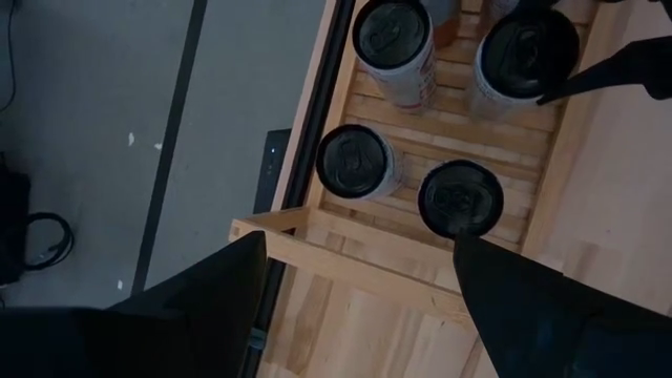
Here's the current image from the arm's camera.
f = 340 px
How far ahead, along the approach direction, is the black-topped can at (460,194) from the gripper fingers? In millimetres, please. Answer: 115
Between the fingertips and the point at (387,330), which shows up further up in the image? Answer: the fingertips
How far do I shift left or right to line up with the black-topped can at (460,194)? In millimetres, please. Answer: right 71
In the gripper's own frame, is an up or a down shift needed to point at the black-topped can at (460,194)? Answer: down
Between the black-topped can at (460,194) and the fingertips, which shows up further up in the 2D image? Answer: the black-topped can at (460,194)
